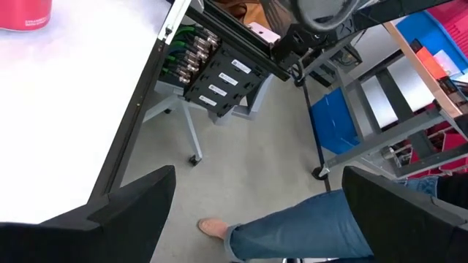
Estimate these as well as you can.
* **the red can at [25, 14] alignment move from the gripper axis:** 20.3 centimetres to the left and 8.5 centimetres up
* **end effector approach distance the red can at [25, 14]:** 14.1 centimetres
